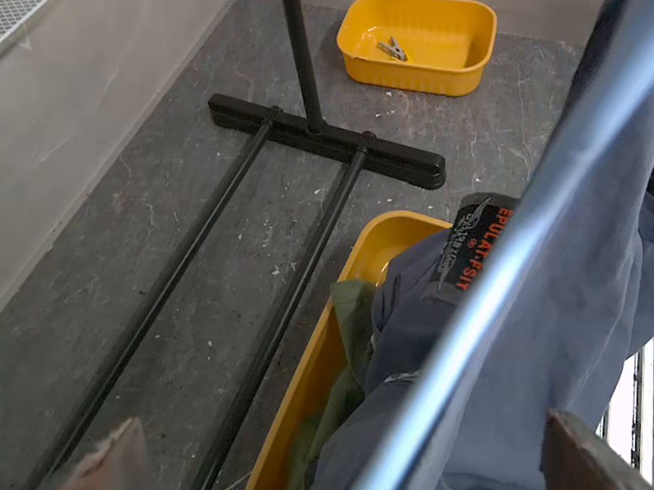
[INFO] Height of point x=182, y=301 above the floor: 0cm
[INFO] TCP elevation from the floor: 44cm
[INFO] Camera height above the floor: 55cm
